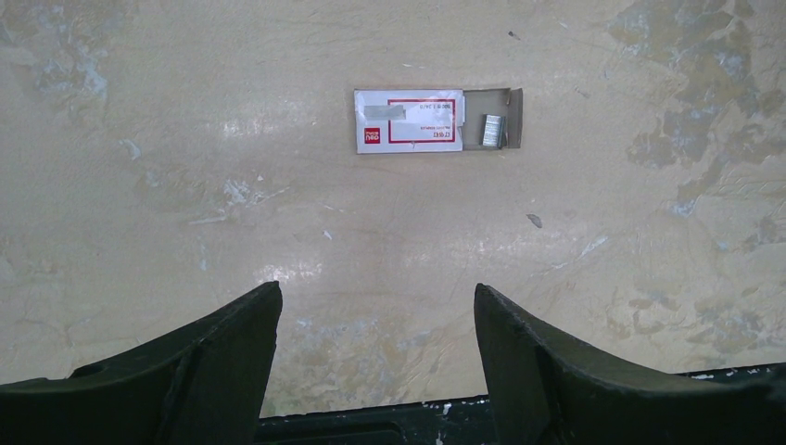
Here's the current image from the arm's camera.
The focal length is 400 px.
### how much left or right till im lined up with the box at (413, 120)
right by 0.018 metres

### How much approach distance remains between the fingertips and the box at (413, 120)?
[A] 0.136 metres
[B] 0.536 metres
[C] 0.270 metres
A

